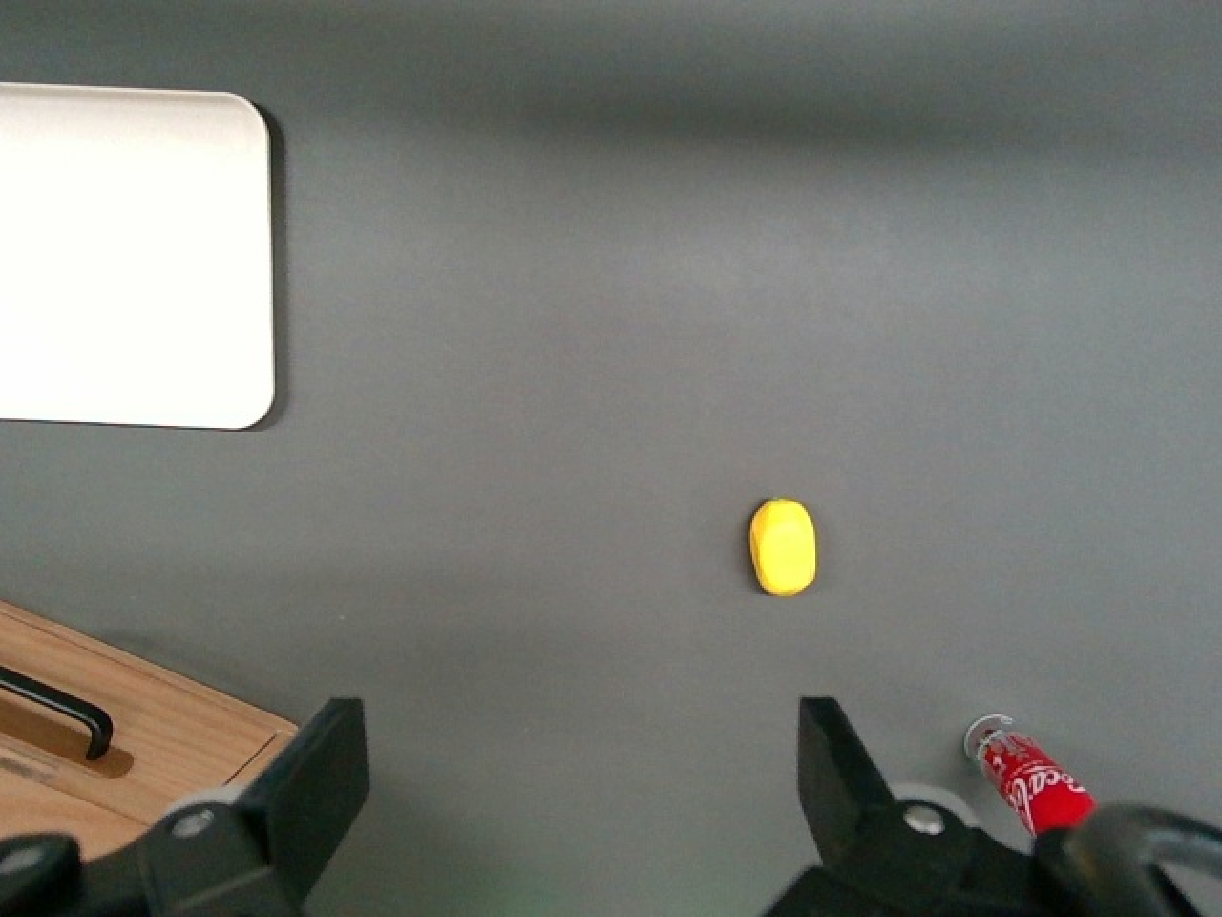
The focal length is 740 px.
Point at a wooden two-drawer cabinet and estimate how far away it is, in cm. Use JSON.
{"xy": [115, 738], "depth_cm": 54.9}
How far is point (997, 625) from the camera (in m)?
0.630
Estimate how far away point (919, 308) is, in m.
0.594
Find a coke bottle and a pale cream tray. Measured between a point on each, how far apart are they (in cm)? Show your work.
Coke bottle: at (1028, 772), depth ~ 55.7 cm
Pale cream tray: at (125, 258), depth ~ 59.5 cm
Gap in the image plane ~ 82.2 cm
Depth gap = 59.5 - 55.7 = 3.8 cm
Straight-line distance = sqrt(gap in the image plane**2 + depth gap**2) = sqrt(82.2**2 + 3.8**2) = 82.3 cm
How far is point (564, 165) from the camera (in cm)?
58.2
